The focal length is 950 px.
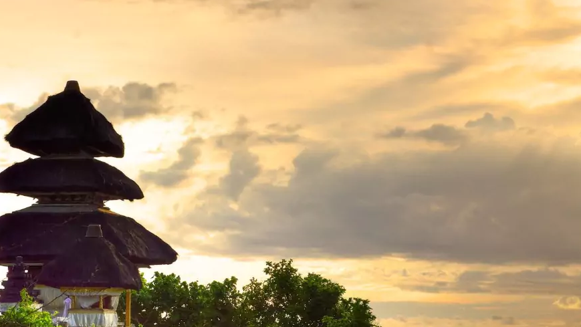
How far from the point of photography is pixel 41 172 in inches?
1705

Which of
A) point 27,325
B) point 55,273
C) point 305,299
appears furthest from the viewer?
point 305,299

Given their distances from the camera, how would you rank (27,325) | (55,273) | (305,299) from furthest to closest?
(305,299)
(55,273)
(27,325)

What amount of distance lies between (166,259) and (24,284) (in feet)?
27.4

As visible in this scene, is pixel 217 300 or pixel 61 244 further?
pixel 217 300

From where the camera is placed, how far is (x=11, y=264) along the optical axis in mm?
41561

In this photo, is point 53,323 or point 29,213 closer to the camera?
point 53,323

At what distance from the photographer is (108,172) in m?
44.2

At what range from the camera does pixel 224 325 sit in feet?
176

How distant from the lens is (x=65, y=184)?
42.7m

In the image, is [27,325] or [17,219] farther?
[17,219]

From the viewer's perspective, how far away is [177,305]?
55180 millimetres

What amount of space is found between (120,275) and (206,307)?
50.4 feet

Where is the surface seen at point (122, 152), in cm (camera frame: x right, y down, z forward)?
(-783, -52, 4492)

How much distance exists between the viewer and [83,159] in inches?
1733

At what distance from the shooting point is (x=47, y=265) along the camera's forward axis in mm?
39537

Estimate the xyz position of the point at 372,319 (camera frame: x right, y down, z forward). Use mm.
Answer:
(3887, 7436, 45104)

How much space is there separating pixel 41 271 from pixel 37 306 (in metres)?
11.9

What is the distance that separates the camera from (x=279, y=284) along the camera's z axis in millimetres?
49848

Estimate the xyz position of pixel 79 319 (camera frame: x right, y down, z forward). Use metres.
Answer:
(-8.46, 6.28, 38.69)

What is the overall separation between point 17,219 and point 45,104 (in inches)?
218

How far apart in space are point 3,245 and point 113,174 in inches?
228

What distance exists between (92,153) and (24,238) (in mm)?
5063
